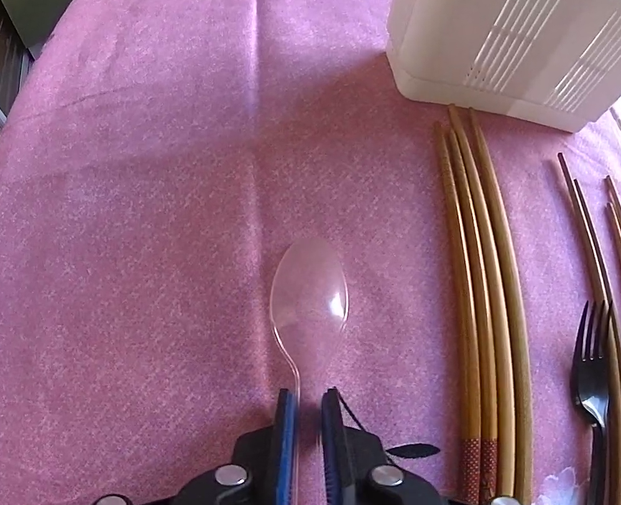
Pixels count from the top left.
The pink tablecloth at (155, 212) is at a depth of 14.9cm.
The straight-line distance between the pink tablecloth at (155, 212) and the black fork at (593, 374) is 20.7cm.
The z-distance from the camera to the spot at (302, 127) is 17.2cm.
